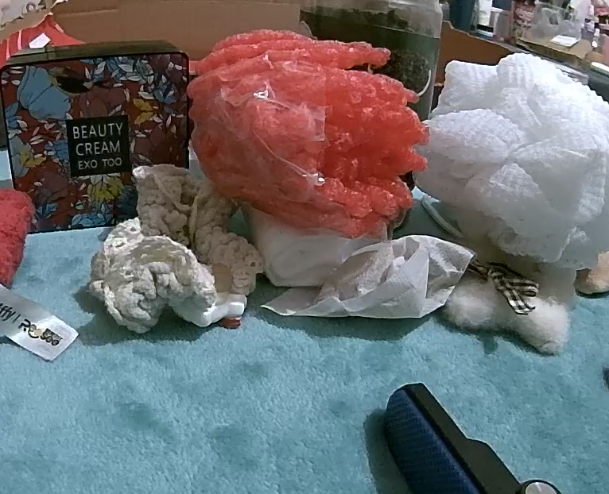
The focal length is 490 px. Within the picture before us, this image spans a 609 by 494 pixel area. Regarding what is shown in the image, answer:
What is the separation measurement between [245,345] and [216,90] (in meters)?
0.071

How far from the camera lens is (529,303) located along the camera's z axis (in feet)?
0.479

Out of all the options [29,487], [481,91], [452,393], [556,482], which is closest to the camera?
[29,487]

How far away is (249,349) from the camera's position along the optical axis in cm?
13.1

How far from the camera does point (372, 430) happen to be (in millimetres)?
113

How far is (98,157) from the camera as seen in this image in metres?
0.166

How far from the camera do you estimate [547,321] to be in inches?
5.70

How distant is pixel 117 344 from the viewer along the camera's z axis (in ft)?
0.406

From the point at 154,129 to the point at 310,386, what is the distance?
10.7 cm

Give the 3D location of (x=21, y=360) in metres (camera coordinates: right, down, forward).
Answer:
(-0.073, 0.031, 0.111)

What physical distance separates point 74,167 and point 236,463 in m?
0.123

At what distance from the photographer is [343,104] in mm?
123

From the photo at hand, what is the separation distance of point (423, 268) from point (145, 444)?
89 millimetres

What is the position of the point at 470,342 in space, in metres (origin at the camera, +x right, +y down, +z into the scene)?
(0.053, 0.029, 0.146)

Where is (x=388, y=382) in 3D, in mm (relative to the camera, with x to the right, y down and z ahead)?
(24, 36, 127)

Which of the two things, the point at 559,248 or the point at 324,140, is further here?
the point at 559,248

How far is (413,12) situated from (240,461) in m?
0.154

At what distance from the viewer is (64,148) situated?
0.520ft

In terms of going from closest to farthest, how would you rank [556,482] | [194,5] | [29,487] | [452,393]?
1. [29,487]
2. [556,482]
3. [452,393]
4. [194,5]

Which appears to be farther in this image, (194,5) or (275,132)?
(194,5)

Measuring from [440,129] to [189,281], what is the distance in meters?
0.096

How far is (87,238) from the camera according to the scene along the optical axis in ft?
0.550
